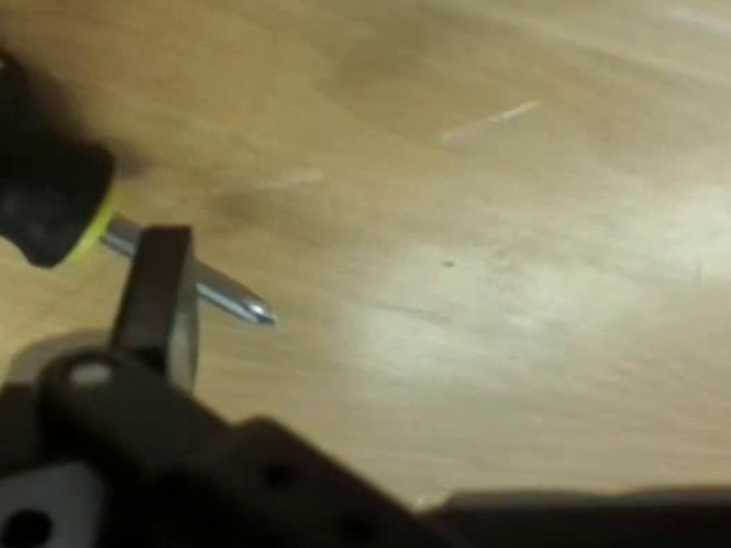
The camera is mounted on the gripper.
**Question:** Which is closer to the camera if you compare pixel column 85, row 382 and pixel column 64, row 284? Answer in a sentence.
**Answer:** It looks like pixel column 85, row 382 is nearer.

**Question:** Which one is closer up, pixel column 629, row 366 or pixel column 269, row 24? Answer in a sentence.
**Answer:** Pixel column 269, row 24 sits closer.

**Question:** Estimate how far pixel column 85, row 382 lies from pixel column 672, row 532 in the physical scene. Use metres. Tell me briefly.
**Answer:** Around 0.061 metres, point to point.

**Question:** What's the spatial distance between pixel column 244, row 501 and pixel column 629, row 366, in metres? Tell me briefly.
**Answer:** Best guess: 0.166 metres.

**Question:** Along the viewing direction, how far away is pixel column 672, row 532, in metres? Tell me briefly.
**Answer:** Maybe 0.092 metres.

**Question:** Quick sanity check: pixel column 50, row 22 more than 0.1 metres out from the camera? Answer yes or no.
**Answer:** yes

